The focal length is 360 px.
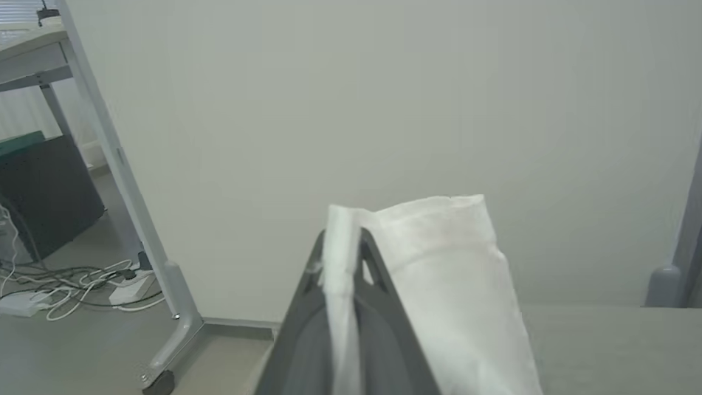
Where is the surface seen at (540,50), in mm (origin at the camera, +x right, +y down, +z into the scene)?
(248, -192, 474)

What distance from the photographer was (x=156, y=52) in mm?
619

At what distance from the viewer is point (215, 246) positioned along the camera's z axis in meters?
0.774

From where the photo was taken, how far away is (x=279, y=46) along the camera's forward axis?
564mm

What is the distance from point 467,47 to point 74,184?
73.00 inches

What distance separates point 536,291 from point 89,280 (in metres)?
1.399

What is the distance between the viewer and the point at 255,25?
55.8 cm

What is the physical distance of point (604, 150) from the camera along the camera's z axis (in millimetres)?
499

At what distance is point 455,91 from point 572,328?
0.343 meters

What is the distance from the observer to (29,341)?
3.346 ft

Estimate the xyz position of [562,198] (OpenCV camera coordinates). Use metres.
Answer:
(0.318, 0.001, 0.538)

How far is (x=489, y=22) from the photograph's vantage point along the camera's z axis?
18.85 inches

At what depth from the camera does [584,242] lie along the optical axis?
0.556 m

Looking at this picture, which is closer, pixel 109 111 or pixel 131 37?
pixel 131 37

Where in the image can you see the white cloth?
[466, 306]

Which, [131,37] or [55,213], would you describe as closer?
[131,37]

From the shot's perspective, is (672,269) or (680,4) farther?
(672,269)

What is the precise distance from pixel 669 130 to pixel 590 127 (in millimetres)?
98

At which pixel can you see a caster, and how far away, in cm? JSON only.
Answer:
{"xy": [159, 387], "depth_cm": 77.2}
